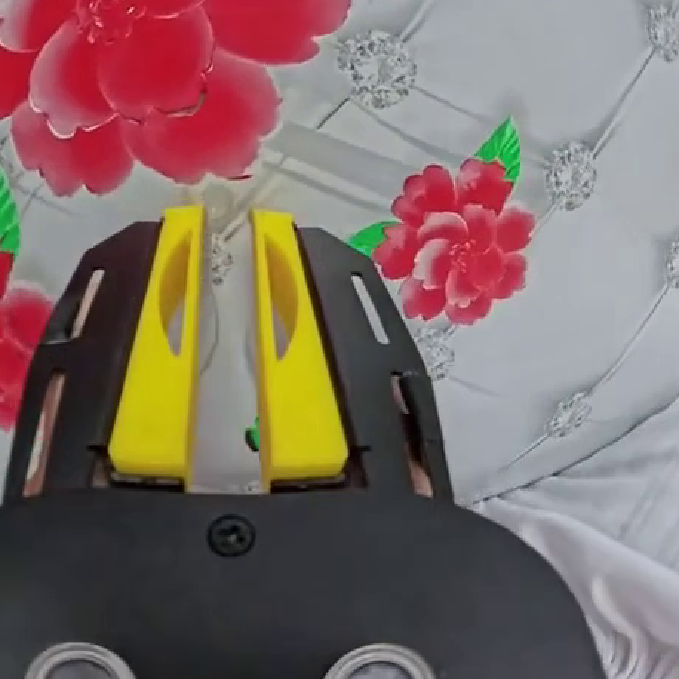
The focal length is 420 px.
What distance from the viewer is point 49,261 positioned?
240 millimetres

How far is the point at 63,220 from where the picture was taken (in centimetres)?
22.9

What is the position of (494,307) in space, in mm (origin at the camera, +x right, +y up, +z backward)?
(119, 19, -318)

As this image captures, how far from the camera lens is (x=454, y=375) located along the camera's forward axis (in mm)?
340

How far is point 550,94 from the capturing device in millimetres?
246

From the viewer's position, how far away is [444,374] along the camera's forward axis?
33.7cm

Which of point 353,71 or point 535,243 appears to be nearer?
point 353,71

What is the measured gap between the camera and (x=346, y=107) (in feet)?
0.75

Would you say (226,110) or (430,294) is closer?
(226,110)

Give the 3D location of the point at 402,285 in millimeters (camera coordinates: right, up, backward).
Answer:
(44, 36, -292)

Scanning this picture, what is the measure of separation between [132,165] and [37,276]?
4.44 inches

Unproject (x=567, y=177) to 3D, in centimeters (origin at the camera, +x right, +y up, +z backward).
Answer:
(17.6, 10.6, -27.9)

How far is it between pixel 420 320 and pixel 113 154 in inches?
9.47

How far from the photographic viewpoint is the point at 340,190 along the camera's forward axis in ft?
0.83

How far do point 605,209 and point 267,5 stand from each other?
0.980 ft

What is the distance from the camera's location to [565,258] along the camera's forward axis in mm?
312

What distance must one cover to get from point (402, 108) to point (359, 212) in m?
0.07

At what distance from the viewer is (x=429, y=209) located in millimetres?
270

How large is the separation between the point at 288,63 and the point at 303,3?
1.53 inches

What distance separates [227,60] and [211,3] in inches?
1.49
